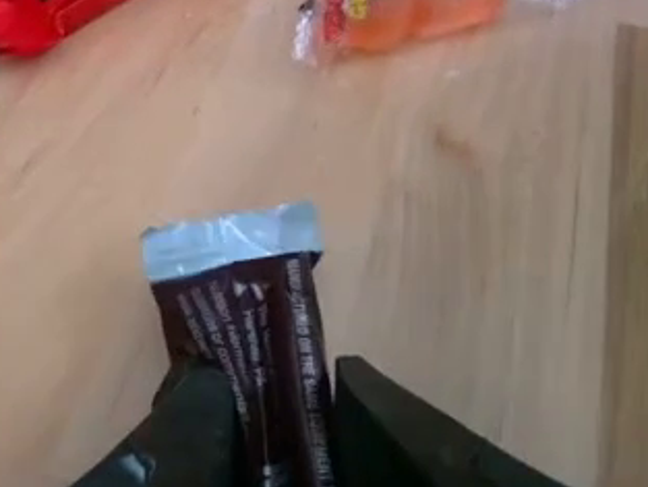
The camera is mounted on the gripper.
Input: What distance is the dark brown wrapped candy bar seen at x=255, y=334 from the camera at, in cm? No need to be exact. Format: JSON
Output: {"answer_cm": 10}
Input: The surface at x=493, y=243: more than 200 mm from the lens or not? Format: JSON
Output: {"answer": false}
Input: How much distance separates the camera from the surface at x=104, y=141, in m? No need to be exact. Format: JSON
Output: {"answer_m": 0.15}
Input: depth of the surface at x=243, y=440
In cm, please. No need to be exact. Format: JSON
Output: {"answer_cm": 9}
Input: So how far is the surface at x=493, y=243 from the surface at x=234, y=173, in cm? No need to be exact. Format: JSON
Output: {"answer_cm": 5}
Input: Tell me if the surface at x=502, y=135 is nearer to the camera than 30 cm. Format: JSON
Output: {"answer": true}
